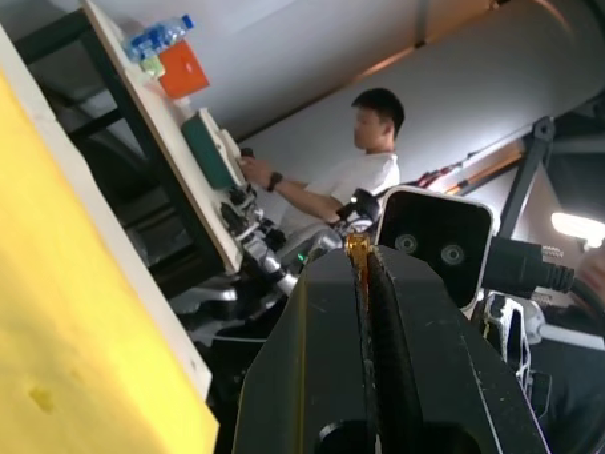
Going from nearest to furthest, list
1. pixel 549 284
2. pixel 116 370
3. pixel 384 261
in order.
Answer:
pixel 384 261 → pixel 549 284 → pixel 116 370

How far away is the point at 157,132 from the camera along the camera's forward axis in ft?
3.865

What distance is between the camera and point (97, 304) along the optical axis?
1.455 ft

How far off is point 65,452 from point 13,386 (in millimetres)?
48

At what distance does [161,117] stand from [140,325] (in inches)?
35.69

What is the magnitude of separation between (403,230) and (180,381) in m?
0.403

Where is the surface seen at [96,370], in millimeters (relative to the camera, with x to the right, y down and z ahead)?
(-149, 104, 377)

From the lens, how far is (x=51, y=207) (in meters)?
0.461

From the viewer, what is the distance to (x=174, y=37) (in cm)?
127.2

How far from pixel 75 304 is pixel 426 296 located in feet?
1.260

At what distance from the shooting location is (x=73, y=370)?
35.1 centimetres

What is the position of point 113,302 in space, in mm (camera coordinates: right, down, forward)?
(-173, 69, 478)

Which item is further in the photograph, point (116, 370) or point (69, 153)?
point (69, 153)

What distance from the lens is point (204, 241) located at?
121.7 centimetres

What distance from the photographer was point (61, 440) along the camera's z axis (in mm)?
300

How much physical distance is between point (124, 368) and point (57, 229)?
0.432 feet

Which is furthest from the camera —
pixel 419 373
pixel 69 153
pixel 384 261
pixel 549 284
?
pixel 69 153

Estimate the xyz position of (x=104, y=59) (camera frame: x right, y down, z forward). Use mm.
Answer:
(-438, -370, 1147)

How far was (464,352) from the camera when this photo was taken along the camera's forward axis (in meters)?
0.067

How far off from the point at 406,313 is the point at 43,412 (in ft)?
0.965

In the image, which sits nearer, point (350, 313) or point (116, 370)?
point (350, 313)

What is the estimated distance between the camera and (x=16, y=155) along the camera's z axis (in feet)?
1.477

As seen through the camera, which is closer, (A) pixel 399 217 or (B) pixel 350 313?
(B) pixel 350 313
